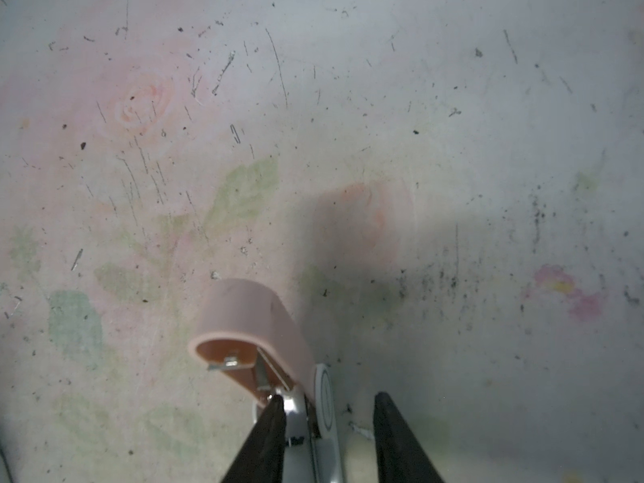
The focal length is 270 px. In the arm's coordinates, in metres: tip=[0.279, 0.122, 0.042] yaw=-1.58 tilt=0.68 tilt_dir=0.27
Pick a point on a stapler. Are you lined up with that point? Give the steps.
Stapler: pixel (254, 331)
Going straight down, the gripper lands at: (332, 391)
Error right in the image ≈ -0.009 m
Error up in the image ≈ 0.027 m
Image right, in the arm's axes = (cos(yaw), sin(yaw)) = (cos(-1.58), sin(-1.58)) = (-0.009, -1.000)
Image up, in the arm's axes = (-sin(yaw), cos(yaw)) = (1.000, -0.009)
Move = error right * image right + error up * image up = -0.009 * (-0.009, -1.000) + 0.027 * (1.000, -0.009) = (0.027, 0.009) m
New position = tip + move = (0.279, 0.122) + (0.027, 0.009) = (0.306, 0.131) m
Length of the move = sqrt(0.027^2 + 0.009^2) = 0.028 m
Lined up (within 0.02 m)? 0.028 >= 0.02, so no
